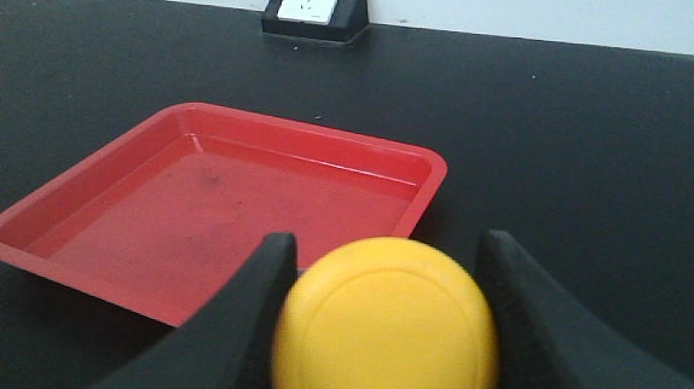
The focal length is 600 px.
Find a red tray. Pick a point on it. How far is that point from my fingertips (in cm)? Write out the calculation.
Where the fingertips would meet: at (385, 277), depth ≈ 12.0 cm
Red tray: at (146, 226), depth ≈ 53.7 cm
Ahead = object depth - fingertip depth = 53.7 - 12.0 = 41.7 cm
Right of the fingertips ≈ -21.2 cm
Down from the fingertips ≈ 5.8 cm
Straight-line distance = √(ahead² + right² + down²) = √(41.7² + (-21.2)² + 5.8²) = 47.1 cm
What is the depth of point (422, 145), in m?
0.65
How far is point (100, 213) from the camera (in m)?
0.56
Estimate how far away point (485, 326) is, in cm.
10.7
